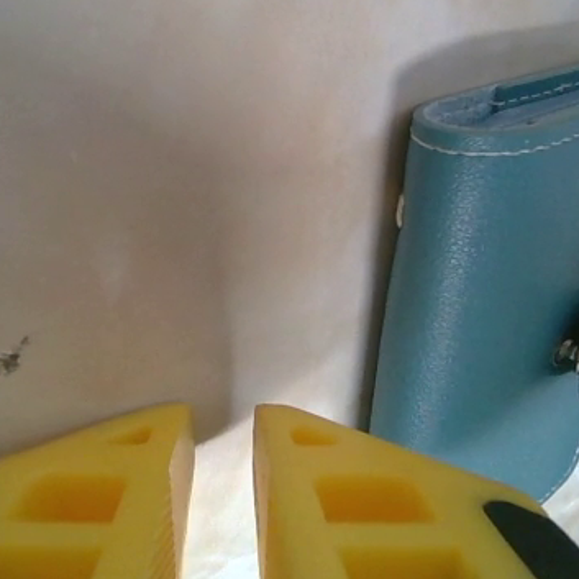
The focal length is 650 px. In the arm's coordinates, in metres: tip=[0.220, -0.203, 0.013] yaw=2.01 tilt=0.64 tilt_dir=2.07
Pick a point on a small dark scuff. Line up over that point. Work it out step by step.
Small dark scuff: at (0, 364)
Where the gripper would land: (208, 418)
Error right in the image ~ -0.028 m
Error up in the image ~ 0.023 m
Image right, in the arm's axes = (cos(yaw), sin(yaw)) = (cos(2.01), sin(2.01)) = (-0.425, 0.905)
Image up, in the arm's axes = (-sin(yaw), cos(yaw)) = (-0.905, -0.425)
Move = error right * image right + error up * image up = -0.028 * (-0.425, 0.905) + 0.023 * (-0.905, -0.425) = (-0.009, -0.035) m
Goal = tip + move = (0.220, -0.203) + (-0.009, -0.035) = (0.211, -0.238) m
Length of the move = sqrt((-0.009)**2 + (-0.035)**2) = 0.036 m
Lined up already (within 0.02 m)? 0.036 >= 0.02, so no
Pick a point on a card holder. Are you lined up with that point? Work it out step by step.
Card holder: at (540, 174)
Where the gripper would land: (208, 418)
Error right in the image ~ 0.047 m
Error up in the image ~ 0.035 m
Image right, in the arm's axes = (cos(yaw), sin(yaw)) = (cos(2.01), sin(2.01)) = (-0.425, 0.905)
Image up, in the arm's axes = (-sin(yaw), cos(yaw)) = (-0.905, -0.425)
Move = error right * image right + error up * image up = 0.047 * (-0.425, 0.905) + 0.035 * (-0.905, -0.425) = (-0.052, 0.028) m
Goal = tip + move = (0.220, -0.203) + (-0.052, 0.028) = (0.168, -0.175) m
Length of the move = sqrt((-0.052)**2 + 0.028**2) = 0.059 m
Lined up (within 0.02 m)? 0.059 >= 0.02, so no
